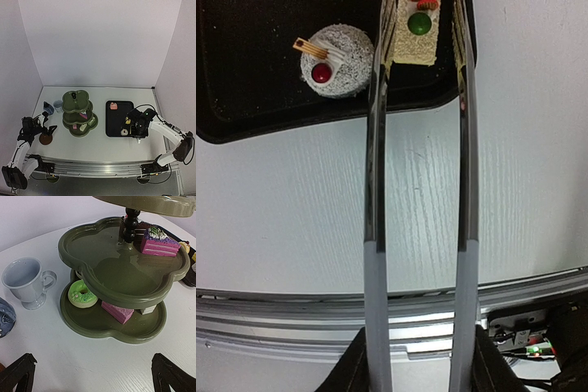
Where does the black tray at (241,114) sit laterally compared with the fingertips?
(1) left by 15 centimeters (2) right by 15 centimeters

1

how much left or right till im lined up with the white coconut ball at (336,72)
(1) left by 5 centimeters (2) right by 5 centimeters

1

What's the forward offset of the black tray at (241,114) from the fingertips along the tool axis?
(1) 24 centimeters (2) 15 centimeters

2

